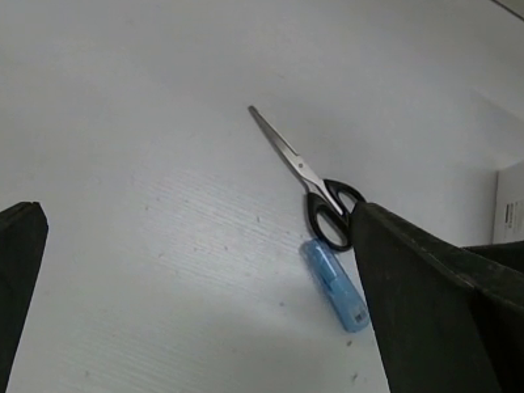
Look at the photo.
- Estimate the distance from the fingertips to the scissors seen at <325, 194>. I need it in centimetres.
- It measures 33.6 cm.
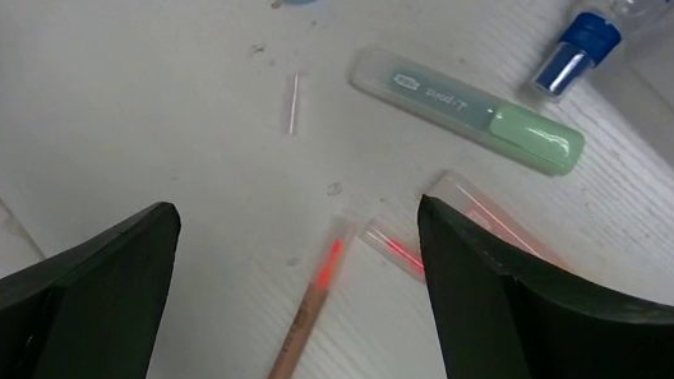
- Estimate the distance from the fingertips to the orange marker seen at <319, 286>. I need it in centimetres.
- It measures 13.2 cm.
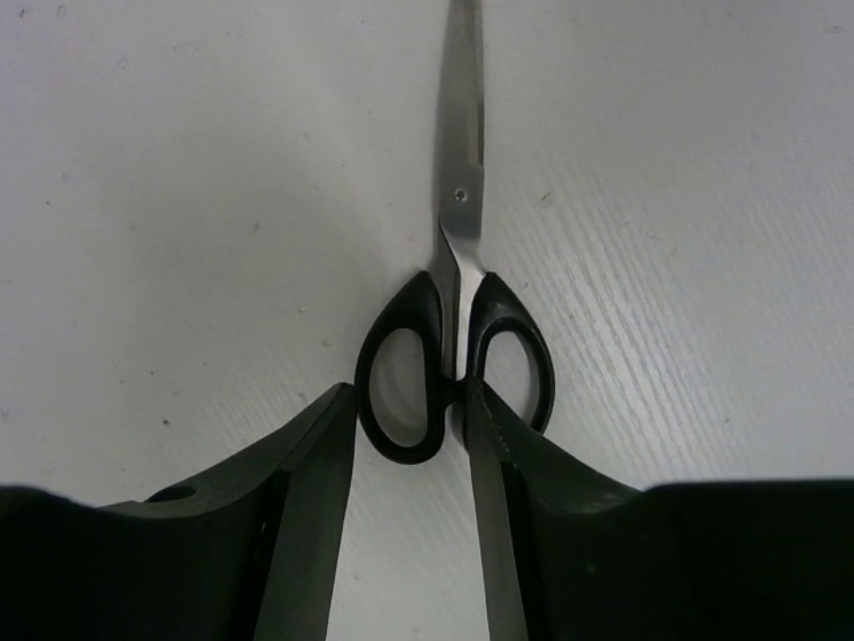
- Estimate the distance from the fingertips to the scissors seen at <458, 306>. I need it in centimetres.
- It measures 3.4 cm.
